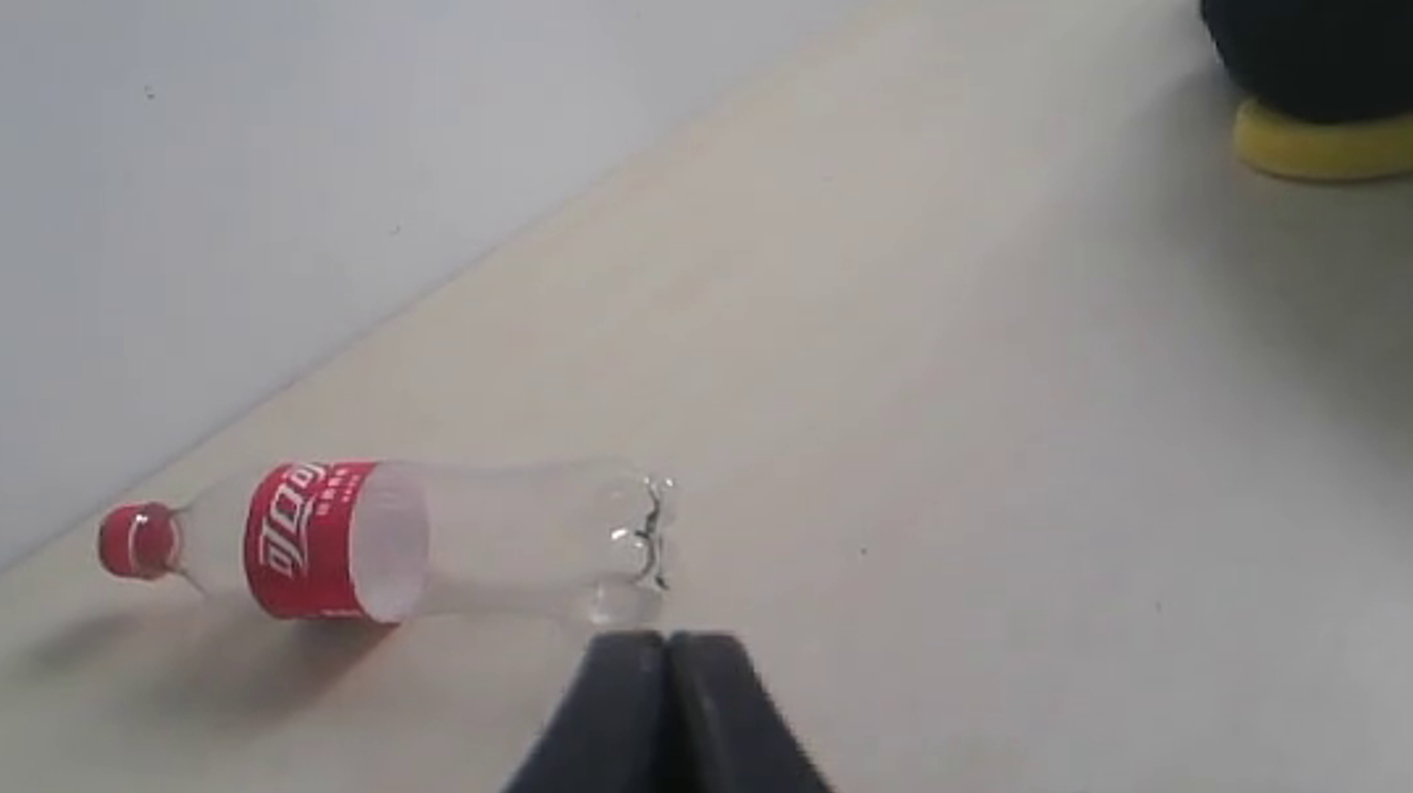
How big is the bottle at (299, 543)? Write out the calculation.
Real size ≈ 23.1 cm
Edges: (98, 543), (663, 543)
Size in the image = 663 - 98 = 565 px
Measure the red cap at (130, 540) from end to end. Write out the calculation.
Real size ≈ 3.0 cm
Edges: (98, 540), (174, 540)
Size in the image = 174 - 98 = 76 px
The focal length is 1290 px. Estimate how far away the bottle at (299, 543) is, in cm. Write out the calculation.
Distance from the camera = focal length * real size / size in the image = 1290 * 23.1 / 565 = 52.7 cm
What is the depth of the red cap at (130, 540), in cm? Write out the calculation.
Distance from the camera = focal length * real size / size in the image = 1290 * 3.0 / 76 = 50.9 cm
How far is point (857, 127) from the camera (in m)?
0.799
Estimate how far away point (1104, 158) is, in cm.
69.9
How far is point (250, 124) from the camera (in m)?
0.634
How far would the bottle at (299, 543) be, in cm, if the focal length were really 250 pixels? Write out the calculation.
Distance from the camera = focal length * real size / size in the image = 250 * 23.1 / 565 = 10.2 cm
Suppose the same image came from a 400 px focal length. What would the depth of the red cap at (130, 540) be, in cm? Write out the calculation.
Distance from the camera = focal length * real size / size in the image = 400 * 3.0 / 76 = 15.8 cm
